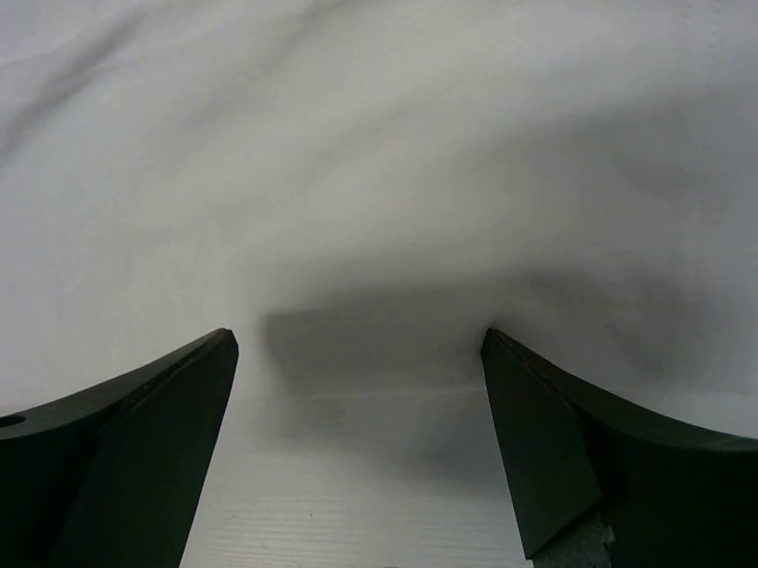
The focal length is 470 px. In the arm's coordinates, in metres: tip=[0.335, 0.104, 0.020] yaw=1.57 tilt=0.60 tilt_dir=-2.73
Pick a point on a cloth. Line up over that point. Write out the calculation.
Cloth: at (379, 143)
Going straight down, the gripper lands at: (368, 330)
Offset right in the image ≈ 0.004 m
Offset up in the image ≈ 0.061 m
Image right, in the arm's axes = (cos(yaw), sin(yaw)) = (cos(1.57), sin(1.57)) = (0.001, 1.000)
Image up, in the arm's axes = (-sin(yaw), cos(yaw)) = (-1.000, 0.001)
Move = offset right × image right + offset up × image up = 0.004 × (0.001, 1.000) + 0.061 × (-1.000, 0.001) = (-0.061, 0.004) m
Target = tip + move = (0.335, 0.104) + (-0.061, 0.004) = (0.274, 0.108) m
Length of the move = √((-0.061)² + 0.004²) = 0.061 m
Lined up before moving (within 0.02 m)? 0.061 ≥ 0.02, so no
